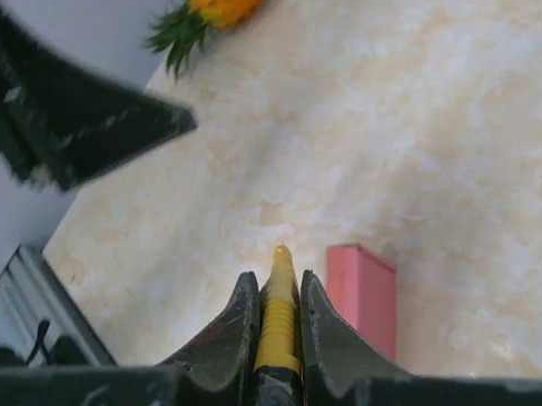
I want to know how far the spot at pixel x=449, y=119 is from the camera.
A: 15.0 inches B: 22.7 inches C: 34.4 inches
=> A
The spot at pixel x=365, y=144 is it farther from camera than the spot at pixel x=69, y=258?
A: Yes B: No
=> B
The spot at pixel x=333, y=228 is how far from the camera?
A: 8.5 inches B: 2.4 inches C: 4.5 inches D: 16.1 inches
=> D
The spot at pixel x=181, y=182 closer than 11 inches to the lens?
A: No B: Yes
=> A
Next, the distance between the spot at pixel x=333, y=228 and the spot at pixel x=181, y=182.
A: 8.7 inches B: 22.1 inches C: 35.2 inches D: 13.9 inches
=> A
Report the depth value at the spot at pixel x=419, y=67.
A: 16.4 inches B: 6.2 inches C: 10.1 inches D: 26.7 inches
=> A
